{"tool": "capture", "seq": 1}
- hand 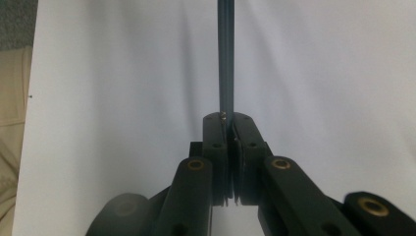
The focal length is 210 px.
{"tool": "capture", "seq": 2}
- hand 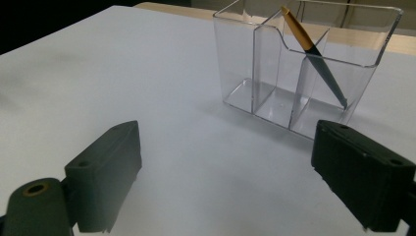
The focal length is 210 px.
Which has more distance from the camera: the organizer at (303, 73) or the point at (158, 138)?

Farther: the point at (158, 138)

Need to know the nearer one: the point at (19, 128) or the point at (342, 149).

The point at (342, 149) is in front.

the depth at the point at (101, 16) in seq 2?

About 54.8 centimeters.

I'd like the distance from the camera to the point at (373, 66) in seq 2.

13.2 centimeters or so.

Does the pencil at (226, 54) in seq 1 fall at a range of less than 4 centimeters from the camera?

nope

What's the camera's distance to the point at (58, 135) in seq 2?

About 24.9 centimeters.

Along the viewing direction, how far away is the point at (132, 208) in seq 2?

Somewhere near 17.5 centimeters.

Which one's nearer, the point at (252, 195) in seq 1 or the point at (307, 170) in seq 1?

Pretty sure it's the point at (252, 195) in seq 1.

